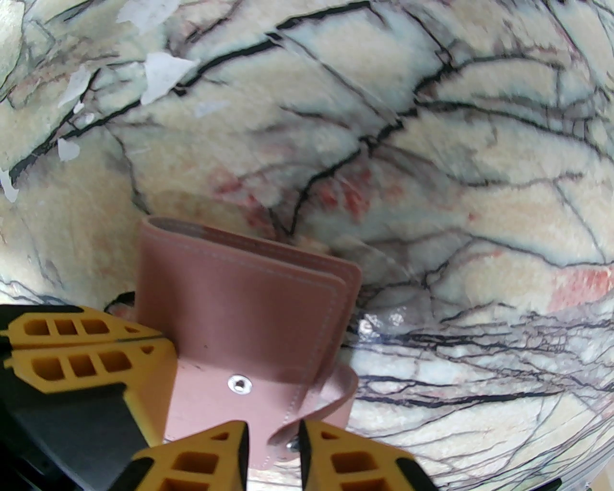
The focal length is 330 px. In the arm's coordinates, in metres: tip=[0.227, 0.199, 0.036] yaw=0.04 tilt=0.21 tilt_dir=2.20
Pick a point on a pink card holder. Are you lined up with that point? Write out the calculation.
Pink card holder: at (254, 314)
Going straight down, the gripper lands at: (289, 374)
Error right in the image ~ -0.012 m
Error up in the image ~ 0.023 m
Image right, in the arm's axes = (cos(yaw), sin(yaw)) = (cos(0.04), sin(0.04)) = (0.999, 0.040)
Image up, in the arm's axes = (-sin(yaw), cos(yaw)) = (-0.040, 0.999)
Move = error right * image right + error up * image up = -0.012 * (0.999, 0.040) + 0.023 * (-0.040, 0.999) = (-0.013, 0.022) m
New position = tip + move = (0.227, 0.199) + (-0.013, 0.022) = (0.214, 0.221) m
Distance to move = sqrt((-0.013)**2 + 0.022**2) = 0.026 m
Lined up (within 0.02 m)? 0.026 >= 0.02, so no
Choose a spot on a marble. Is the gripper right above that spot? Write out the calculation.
Marble: at (433, 144)
Going straight down, the gripper lands at: (289, 374)
Error right in the image ~ 0.048 m
Error up in the image ~ 0.079 m
Image right, in the arm's axes = (cos(yaw), sin(yaw)) = (cos(0.04), sin(0.04)) = (0.999, 0.040)
Image up, in the arm's axes = (-sin(yaw), cos(yaw)) = (-0.040, 0.999)
Move = error right * image right + error up * image up = 0.048 * (0.999, 0.040) + 0.079 * (-0.040, 0.999) = (0.045, 0.081) m
New position = tip + move = (0.227, 0.199) + (0.045, 0.081) = (0.272, 0.280) m
Distance to move = sqrt(0.045**2 + 0.081**2) = 0.093 m
Lined up (within 0.02 m)? 0.093 >= 0.02, so no
